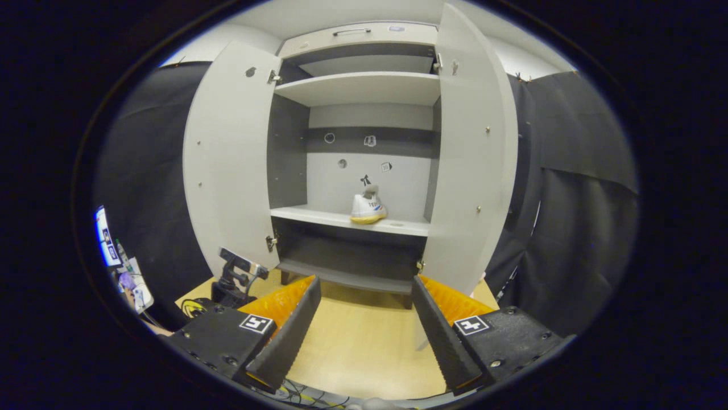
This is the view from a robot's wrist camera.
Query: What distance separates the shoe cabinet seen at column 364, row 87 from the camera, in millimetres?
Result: 434 millimetres.
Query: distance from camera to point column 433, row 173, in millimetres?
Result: 561 millimetres.
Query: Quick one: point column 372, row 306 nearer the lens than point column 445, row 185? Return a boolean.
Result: False
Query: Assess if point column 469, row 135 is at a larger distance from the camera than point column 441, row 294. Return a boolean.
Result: True
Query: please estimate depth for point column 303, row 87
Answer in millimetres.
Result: 410 millimetres.
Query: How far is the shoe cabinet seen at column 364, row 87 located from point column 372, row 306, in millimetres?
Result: 796 millimetres.
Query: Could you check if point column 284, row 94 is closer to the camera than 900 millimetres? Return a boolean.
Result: True
